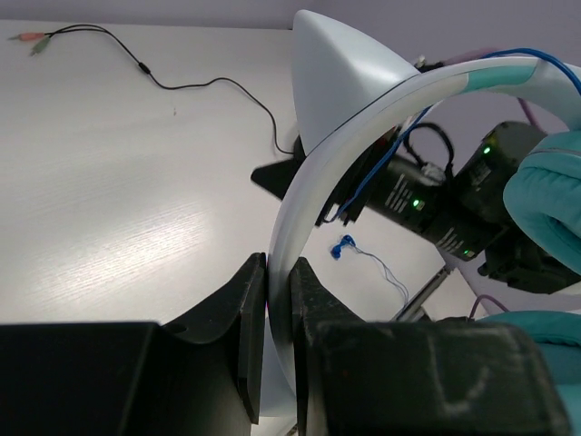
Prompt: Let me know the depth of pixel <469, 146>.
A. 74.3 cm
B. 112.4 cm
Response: A

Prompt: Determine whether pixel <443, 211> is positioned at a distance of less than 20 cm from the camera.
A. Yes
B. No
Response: B

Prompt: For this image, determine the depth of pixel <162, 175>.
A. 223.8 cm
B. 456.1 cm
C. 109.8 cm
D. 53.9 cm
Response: D

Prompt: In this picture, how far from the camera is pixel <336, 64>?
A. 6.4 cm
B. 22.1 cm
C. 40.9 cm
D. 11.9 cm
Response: D

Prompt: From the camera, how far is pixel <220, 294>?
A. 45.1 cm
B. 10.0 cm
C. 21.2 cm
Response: B

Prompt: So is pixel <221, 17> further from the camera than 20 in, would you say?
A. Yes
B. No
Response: A

